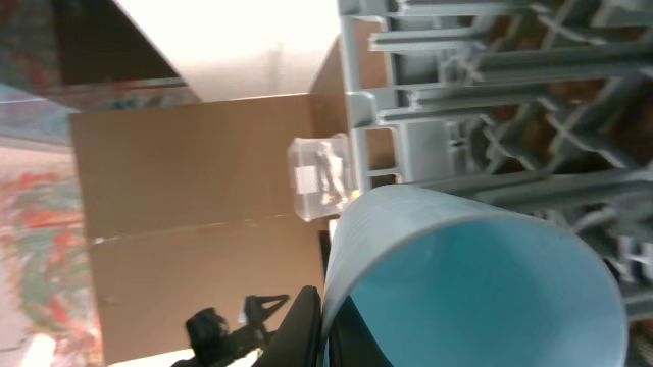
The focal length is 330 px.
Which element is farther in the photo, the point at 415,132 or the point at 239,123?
the point at 239,123

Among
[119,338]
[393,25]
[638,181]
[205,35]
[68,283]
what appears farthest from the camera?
[68,283]

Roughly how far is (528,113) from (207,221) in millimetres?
974

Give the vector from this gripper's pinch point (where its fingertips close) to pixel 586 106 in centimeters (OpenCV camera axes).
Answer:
(13.1, -7.3, 6.8)

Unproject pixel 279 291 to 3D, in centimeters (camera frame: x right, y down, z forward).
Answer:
(-14.4, 35.1, 106.6)

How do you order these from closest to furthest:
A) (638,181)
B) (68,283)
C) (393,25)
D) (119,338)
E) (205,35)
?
1. (638,181)
2. (393,25)
3. (205,35)
4. (119,338)
5. (68,283)

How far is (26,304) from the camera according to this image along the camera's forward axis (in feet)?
6.667

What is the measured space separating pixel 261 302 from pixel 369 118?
22.67 inches

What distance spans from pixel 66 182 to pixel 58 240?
0.363 metres

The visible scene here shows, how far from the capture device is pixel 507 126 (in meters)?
0.220

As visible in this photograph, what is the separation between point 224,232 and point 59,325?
1.859 m

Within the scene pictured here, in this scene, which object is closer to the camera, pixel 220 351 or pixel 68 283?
pixel 220 351

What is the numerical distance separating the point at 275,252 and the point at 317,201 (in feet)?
1.328

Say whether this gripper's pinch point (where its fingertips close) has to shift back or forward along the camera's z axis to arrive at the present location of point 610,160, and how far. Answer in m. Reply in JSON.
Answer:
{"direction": "forward", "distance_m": 0.064}

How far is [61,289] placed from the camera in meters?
2.067

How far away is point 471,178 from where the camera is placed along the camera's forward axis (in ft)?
0.786

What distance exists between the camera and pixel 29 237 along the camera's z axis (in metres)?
2.023

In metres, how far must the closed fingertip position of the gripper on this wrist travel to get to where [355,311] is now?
0.020

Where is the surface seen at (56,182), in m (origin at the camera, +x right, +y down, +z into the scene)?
(-1.664, 0.005, 2.042)

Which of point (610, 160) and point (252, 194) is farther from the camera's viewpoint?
point (252, 194)

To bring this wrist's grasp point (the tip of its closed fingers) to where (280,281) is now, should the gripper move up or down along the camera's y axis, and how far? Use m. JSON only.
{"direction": "down", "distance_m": 0.287}

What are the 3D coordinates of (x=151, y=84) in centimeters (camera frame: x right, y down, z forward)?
(-48.6, -27.8, 92.9)

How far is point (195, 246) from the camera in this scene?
1023mm

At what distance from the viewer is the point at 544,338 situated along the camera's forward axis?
105 mm

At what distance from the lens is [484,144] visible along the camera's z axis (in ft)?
0.848

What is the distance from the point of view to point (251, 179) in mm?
1064

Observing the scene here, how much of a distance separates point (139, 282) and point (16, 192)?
1682mm
